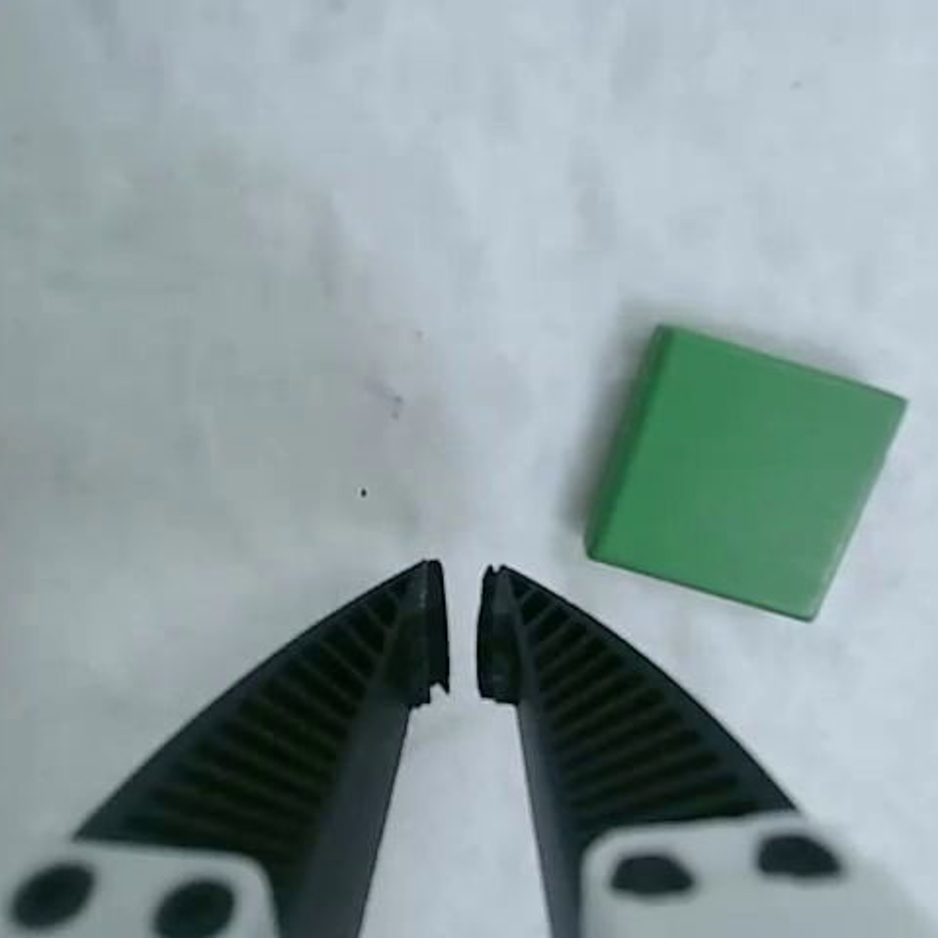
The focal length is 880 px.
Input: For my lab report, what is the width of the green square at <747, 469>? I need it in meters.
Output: Around 0.037 m
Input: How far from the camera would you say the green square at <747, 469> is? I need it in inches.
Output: Around 5.0 in
